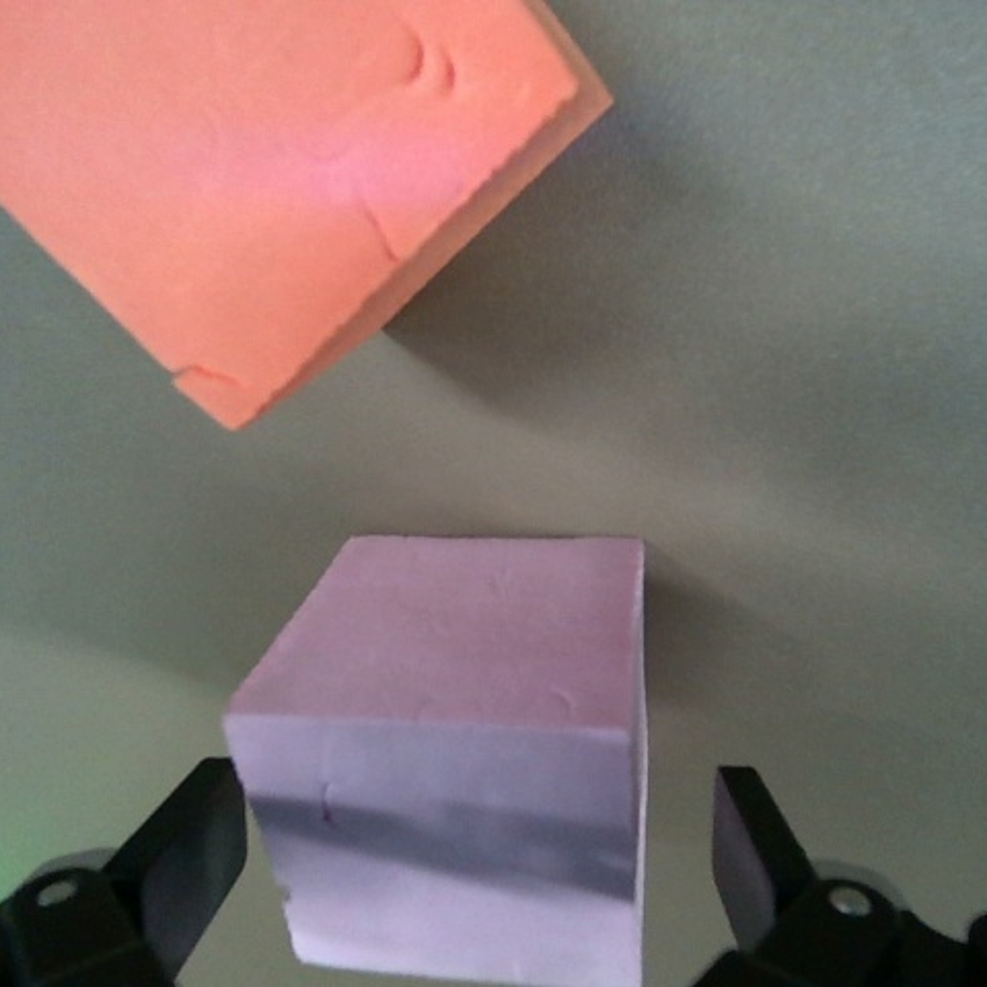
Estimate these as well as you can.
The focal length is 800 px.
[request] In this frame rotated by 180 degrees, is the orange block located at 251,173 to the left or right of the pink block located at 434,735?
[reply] right
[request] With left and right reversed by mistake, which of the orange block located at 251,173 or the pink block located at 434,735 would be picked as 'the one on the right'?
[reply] the orange block
